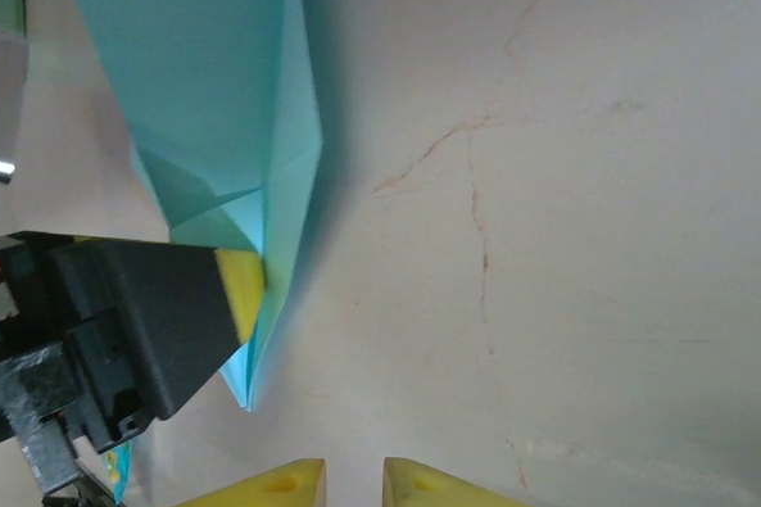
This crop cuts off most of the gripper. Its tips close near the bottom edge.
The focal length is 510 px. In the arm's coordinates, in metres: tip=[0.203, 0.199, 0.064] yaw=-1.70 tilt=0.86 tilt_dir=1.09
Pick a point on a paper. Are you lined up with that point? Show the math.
Paper: at (226, 111)
Where the gripper would land if lowered vertically: (511, 405)
Offset right in the image ≈ -0.112 m
Offset up in the image ≈ 0.083 m
Image right, in the arm's axes = (cos(yaw), sin(yaw)) = (cos(-1.70), sin(-1.70)) = (-0.129, -0.992)
Image up, in the arm's axes = (-sin(yaw), cos(yaw)) = (0.992, -0.129)
Move = offset right * image right + offset up * image up = -0.112 * (-0.129, -0.992) + 0.083 * (0.992, -0.129) = (0.097, 0.100) m
Target = tip + move = (0.203, 0.199) + (0.097, 0.100) = (0.300, 0.299) m
Distance to move = sqrt(0.097^2 + 0.100^2) = 0.139 m
Lined up (within 0.02 m)? 0.139 >= 0.02, so no
